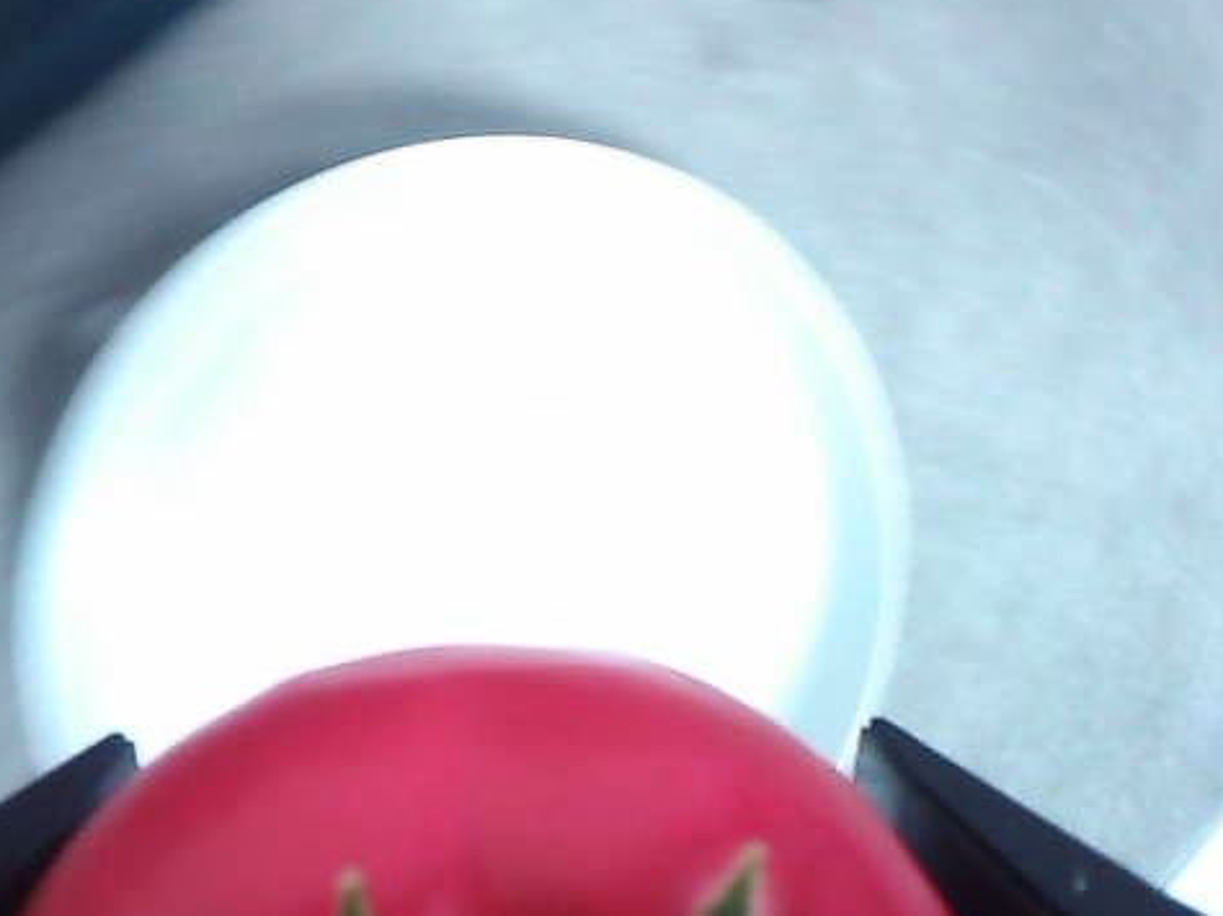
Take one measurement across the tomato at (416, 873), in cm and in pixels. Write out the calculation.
Real size ≈ 6.3 cm
Edge pixels: (50, 873), (922, 873)
Apparent size = 922 − 50 = 872 px
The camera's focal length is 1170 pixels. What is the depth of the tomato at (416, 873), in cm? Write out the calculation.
Distance = focal length × real size / apparent size = 1170 × 6.3 / 872 = 8.5 cm
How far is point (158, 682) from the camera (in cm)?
24.2
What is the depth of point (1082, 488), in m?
0.306
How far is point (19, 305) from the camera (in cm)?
23.1
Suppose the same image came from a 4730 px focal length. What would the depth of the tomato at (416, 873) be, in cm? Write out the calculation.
Distance = focal length × real size / apparent size = 4730 × 6.3 / 872 = 34.2 cm
